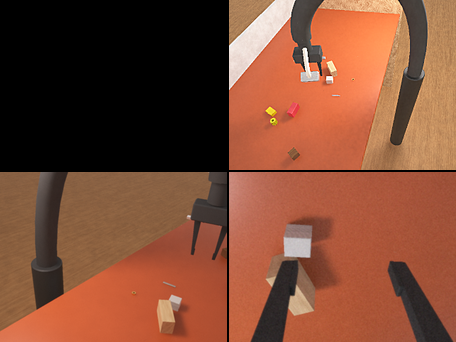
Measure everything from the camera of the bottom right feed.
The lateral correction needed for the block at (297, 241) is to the left.
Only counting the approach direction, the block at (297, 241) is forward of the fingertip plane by 3.8 inches.
